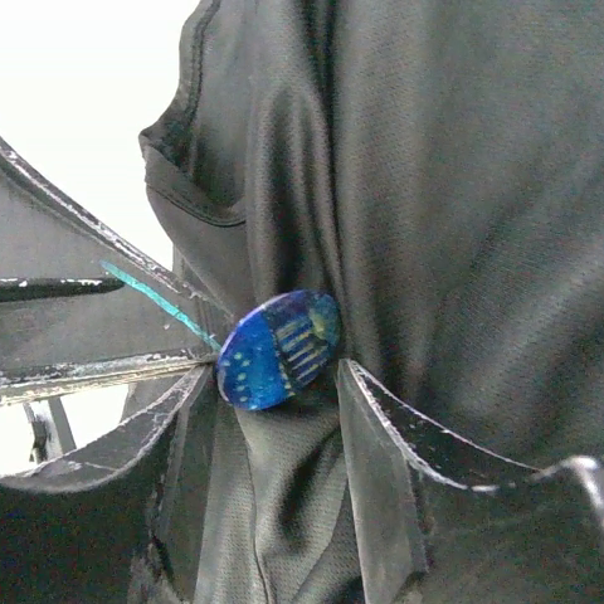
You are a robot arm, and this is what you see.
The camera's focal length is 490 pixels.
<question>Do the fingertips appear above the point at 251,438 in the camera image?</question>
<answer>Yes.</answer>
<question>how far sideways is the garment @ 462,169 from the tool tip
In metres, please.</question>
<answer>For the garment @ 462,169: 0.05m right.</answer>
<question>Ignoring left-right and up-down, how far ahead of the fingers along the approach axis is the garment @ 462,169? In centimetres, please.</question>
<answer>Around 3cm forward.</answer>
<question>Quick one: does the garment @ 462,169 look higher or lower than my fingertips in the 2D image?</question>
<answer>In the 2D image, the garment @ 462,169 appears higher than the fingertips.</answer>
